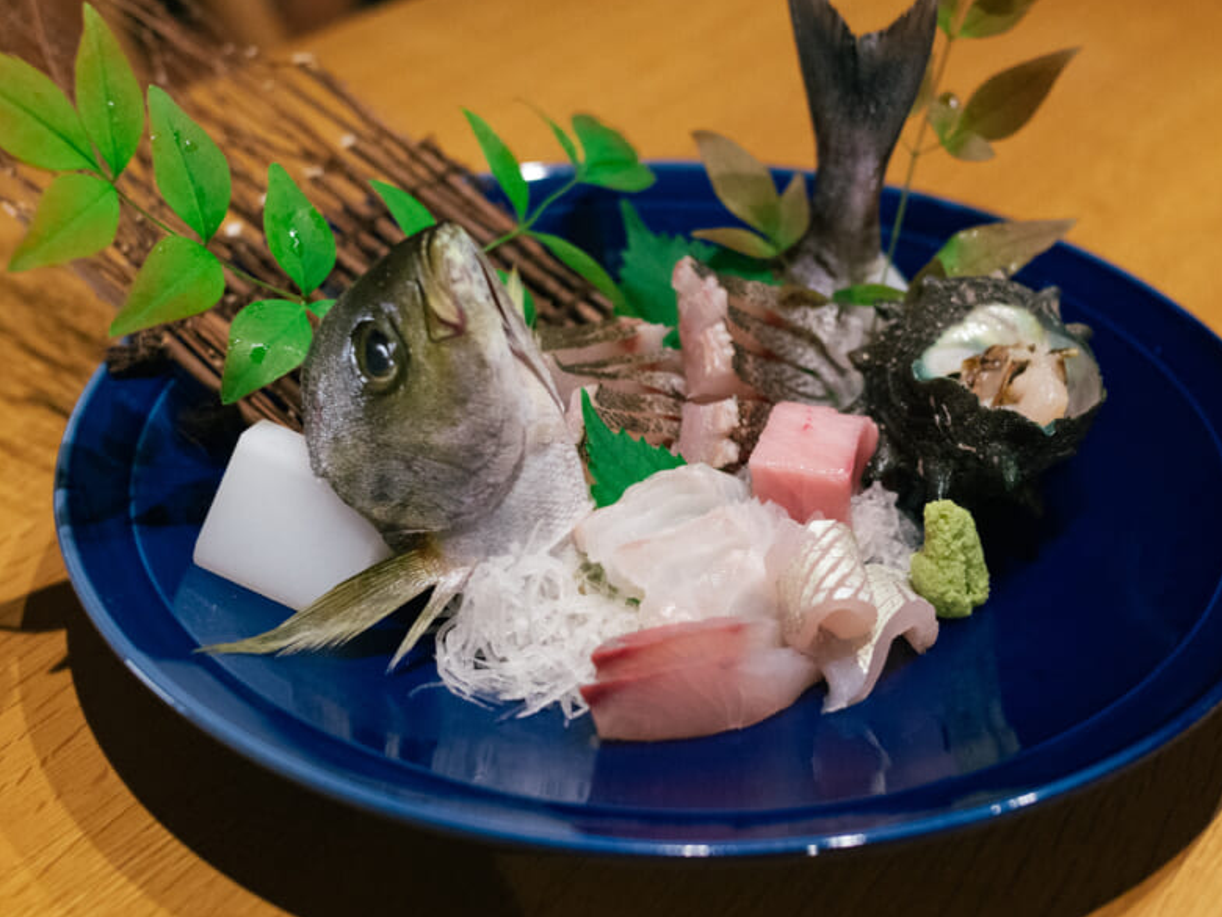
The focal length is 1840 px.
What is the distance between the camera and the black shell? Use a full sentence.
The black shell has a depth from the camera of 17.7 in.
Work out how long the sashimi slice at 701,696 is. Use a full sentence.
The actual length of the sashimi slice at 701,696 is close to 2.0 in.
How much jaw opening does the black shell require? Use a full sentence.
The physical width of the black shell comes out to 2.5 in.
Across, is the shredded daikon radish at 530,630 bigger than 0.8 in? Reply YES or NO.
YES
